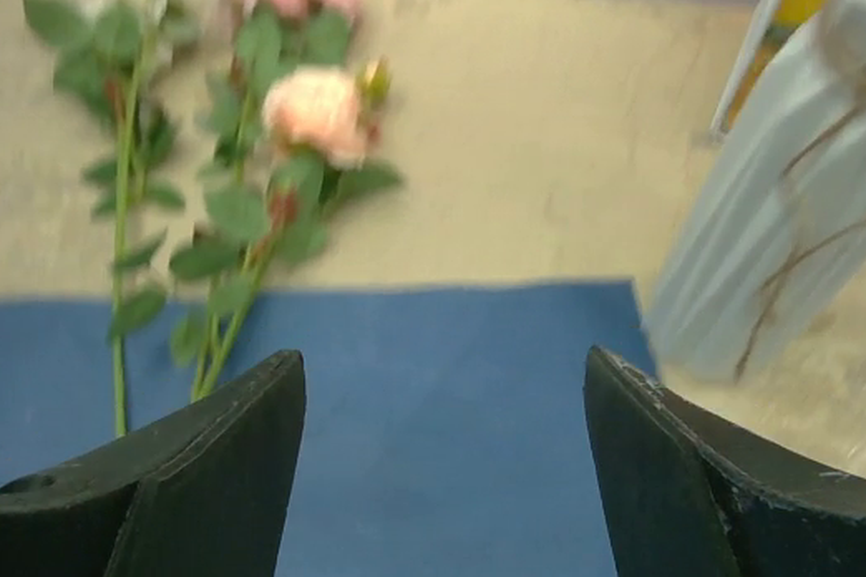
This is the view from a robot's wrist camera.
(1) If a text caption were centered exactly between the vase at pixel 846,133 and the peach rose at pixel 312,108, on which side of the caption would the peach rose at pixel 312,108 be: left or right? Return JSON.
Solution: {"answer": "left"}
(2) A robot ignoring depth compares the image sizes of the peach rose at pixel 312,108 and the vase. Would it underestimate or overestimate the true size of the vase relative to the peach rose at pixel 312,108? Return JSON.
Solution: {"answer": "overestimate"}
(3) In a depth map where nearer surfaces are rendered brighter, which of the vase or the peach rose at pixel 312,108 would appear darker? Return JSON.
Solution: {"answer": "the peach rose"}
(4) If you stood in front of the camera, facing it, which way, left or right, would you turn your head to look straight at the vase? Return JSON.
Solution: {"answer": "left"}
